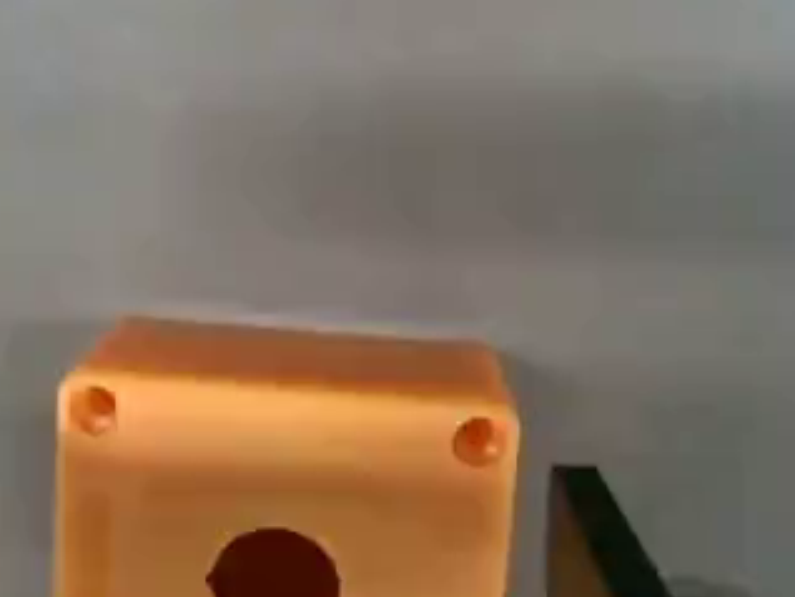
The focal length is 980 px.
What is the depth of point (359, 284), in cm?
18.8
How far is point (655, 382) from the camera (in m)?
0.189
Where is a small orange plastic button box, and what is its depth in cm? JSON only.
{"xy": [284, 507], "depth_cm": 16.0}
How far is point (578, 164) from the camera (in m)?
0.184
